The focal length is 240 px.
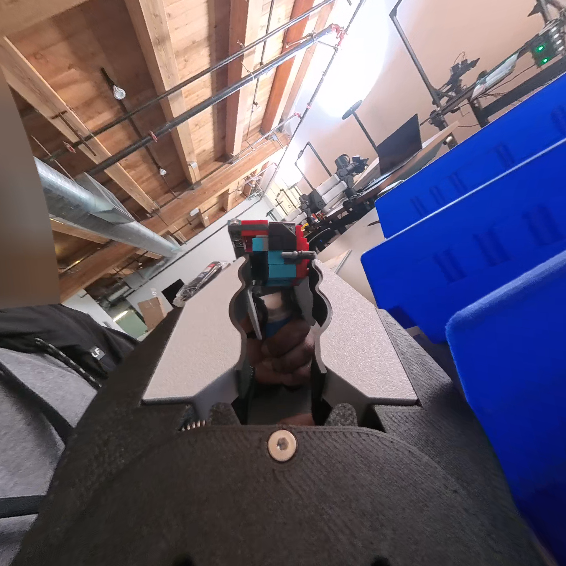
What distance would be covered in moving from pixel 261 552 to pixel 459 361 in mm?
64

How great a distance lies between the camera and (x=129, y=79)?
9.133 feet

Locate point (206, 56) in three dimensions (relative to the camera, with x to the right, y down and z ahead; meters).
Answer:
(-1.034, -3.047, 3.198)

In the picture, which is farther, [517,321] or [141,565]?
[517,321]

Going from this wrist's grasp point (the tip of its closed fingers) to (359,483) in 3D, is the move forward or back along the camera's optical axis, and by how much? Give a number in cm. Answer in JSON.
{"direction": "back", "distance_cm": 10.7}

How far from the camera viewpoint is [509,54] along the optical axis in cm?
239.1

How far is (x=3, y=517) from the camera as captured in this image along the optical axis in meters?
0.12

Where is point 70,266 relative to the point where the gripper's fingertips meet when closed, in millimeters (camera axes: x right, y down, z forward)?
(-4351, -315, 4713)

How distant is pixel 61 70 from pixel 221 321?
3.70 metres

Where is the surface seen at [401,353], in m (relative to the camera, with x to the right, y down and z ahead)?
(0.039, 0.023, 0.077)

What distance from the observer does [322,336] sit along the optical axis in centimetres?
8.2

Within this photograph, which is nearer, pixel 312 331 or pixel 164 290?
pixel 312 331

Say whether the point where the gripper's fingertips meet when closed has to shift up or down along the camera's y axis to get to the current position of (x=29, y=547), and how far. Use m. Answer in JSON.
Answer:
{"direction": "down", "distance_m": 0.060}

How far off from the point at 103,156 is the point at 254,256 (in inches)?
160.80

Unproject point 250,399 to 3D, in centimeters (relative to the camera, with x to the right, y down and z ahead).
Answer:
(-4.3, 15.3, 31.3)

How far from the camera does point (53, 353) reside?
233 mm

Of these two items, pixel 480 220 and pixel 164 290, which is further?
pixel 164 290

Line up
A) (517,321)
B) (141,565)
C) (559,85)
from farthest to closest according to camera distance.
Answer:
(559,85)
(517,321)
(141,565)

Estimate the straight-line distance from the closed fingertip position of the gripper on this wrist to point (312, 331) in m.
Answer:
0.14

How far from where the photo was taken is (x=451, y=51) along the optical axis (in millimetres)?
2727

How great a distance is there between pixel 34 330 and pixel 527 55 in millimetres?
3645

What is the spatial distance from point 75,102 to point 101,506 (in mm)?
3974

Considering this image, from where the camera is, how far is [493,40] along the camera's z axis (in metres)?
2.43

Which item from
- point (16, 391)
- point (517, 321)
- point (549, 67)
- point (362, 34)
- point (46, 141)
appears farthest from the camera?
point (362, 34)

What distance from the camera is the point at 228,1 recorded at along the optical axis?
9.206ft

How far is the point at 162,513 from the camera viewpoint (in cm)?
4.1

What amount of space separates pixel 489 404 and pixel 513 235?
11.7 cm
